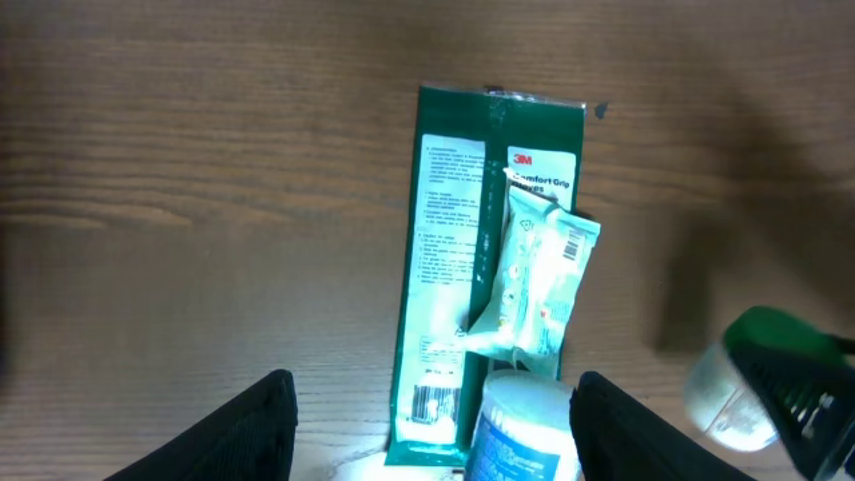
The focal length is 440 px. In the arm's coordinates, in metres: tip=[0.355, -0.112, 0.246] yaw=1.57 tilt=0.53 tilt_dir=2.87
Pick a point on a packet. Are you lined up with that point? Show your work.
Packet: pixel (551, 238)
Going straight down, the gripper lands at: (380, 300)
Gap right in the picture ≈ 0.127 m
Gap up in the picture ≈ 0.049 m
Picture right, in the arm's axes = (cos(yaw), sin(yaw)) = (cos(1.57), sin(1.57)) = (0.001, 1.000)
Picture up, in the arm's axes = (-sin(yaw), cos(yaw)) = (-1.000, 0.001)
Move = gap right × picture right + gap up × picture up = 0.127 × (0.001, 1.000) + 0.049 × (-1.000, 0.001) = (-0.049, 0.127) m
New position = tip + move = (0.355, -0.112) + (-0.049, 0.127) = (0.306, 0.015) m
Distance to move = √((-0.049)² + 0.127²) = 0.136 m
Lined up (within 0.02 m)? 0.136 ≥ 0.02, so no
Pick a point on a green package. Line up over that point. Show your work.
Green package: pixel (485, 131)
Going straight down, the gripper lands at: (380, 300)
Gap right in the picture ≈ 0.082 m
Gap up in the picture ≈ 0.137 m
Picture right, in the arm's axes = (cos(yaw), sin(yaw)) = (cos(1.57), sin(1.57)) = (0.001, 1.000)
Picture up, in the arm's axes = (-sin(yaw), cos(yaw)) = (-1.000, 0.001)
Move = gap right × picture right + gap up × picture up = 0.082 × (0.001, 1.000) + 0.137 × (-1.000, 0.001) = (-0.137, 0.082) m
New position = tip + move = (0.355, -0.112) + (-0.137, 0.082) = (0.218, -0.030) m
Distance to move = √((-0.137)² + 0.082²) = 0.160 m
Already lined up (within 0.02 m)? 0.160 ≥ 0.02, so no
